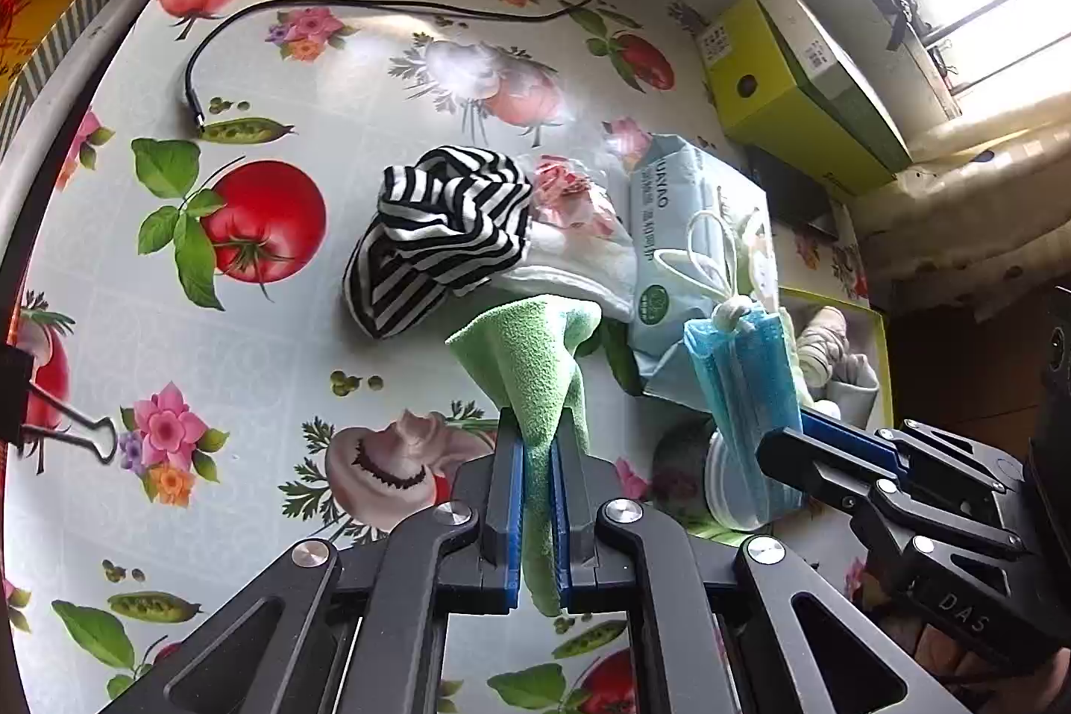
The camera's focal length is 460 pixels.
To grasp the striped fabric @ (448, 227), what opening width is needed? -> ~6.9 cm
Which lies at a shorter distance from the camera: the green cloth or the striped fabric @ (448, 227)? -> The green cloth
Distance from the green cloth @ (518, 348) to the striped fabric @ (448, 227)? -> ~10.1 cm
